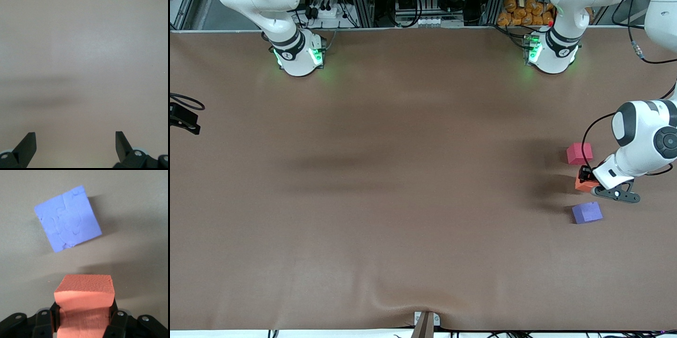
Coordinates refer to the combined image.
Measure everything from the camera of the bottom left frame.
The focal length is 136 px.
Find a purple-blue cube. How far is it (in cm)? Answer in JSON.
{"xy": [68, 218], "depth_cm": 15.3}
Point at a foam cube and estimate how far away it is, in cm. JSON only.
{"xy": [85, 292], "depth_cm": 12.8}
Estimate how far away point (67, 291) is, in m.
0.128
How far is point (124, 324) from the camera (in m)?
0.100
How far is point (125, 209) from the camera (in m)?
0.208
